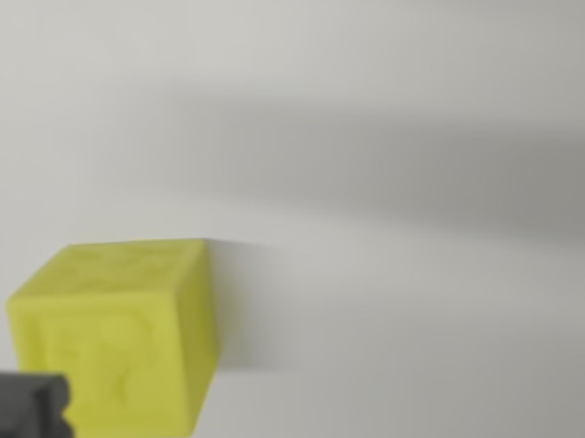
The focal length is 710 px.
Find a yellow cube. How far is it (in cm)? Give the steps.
Pixel: (113, 316)
Endpoints: (16, 349), (213, 334)
Apparent size = √((213 − 16)² + (349 − 334)²) = 198 px
Real size ≈ 6.7 cm
Depth = focal length × real size ÷ apparent size = 710 × 6.7 ÷ 198 = 24.0 cm
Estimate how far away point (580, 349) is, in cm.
28.0
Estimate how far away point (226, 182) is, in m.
0.27
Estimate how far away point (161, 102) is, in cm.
25.7
